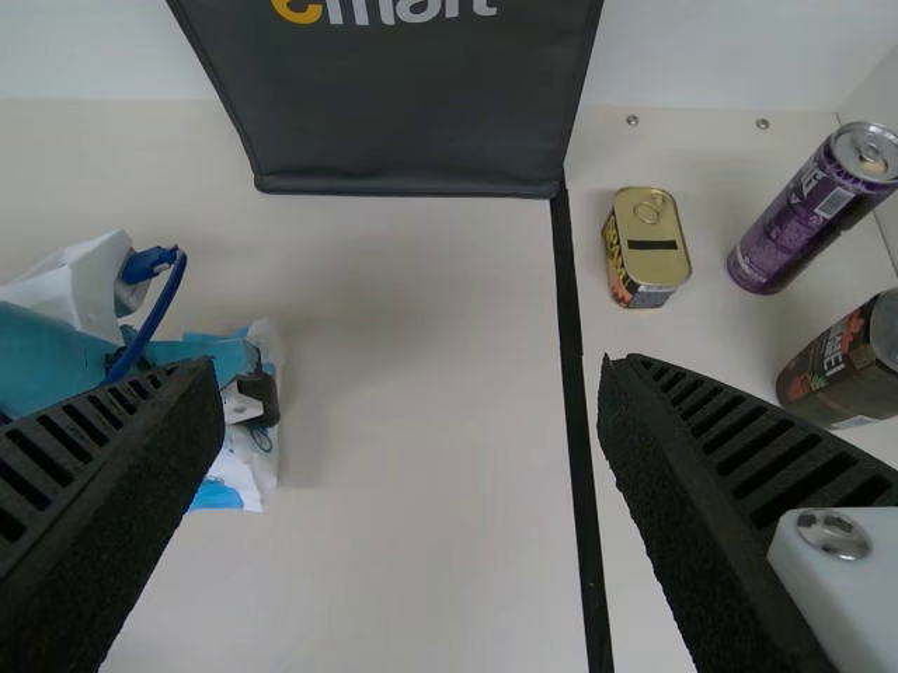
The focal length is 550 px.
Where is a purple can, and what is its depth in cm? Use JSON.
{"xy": [849, 175], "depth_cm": 36.9}
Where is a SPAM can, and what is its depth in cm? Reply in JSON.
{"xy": [647, 253], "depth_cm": 46.1}
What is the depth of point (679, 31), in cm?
51.6
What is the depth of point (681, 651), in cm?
38.0
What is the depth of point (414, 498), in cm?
42.0
